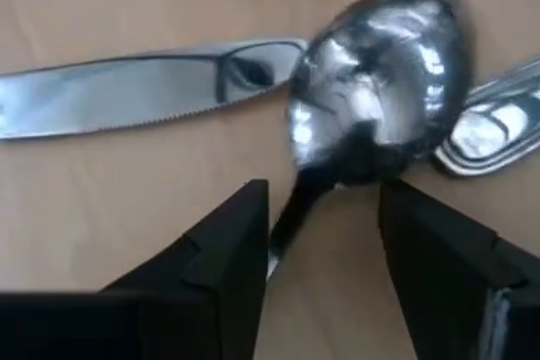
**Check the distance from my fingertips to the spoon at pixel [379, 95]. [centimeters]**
approximately 2.8 cm

